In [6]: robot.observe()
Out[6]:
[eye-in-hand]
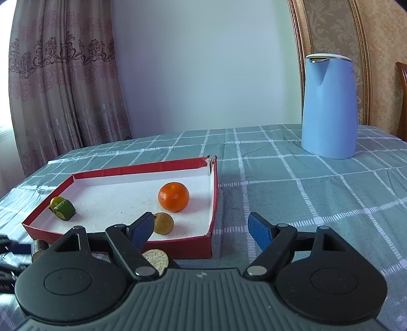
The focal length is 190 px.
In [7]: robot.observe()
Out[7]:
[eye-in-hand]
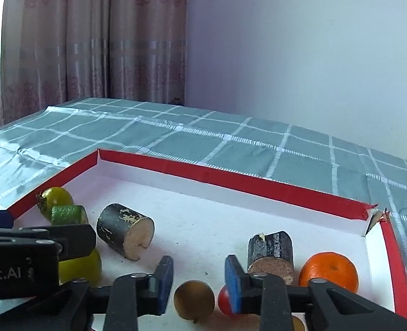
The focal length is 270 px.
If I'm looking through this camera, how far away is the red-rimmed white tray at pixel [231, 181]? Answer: 0.271 metres
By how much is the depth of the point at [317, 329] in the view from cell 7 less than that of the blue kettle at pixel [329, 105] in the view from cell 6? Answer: 0.256 metres
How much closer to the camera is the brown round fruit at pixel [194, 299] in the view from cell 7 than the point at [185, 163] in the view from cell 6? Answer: 0.223 metres
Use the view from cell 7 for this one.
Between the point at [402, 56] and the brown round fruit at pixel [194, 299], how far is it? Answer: 1.041 metres
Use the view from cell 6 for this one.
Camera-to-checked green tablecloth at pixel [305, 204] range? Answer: 0.238 metres
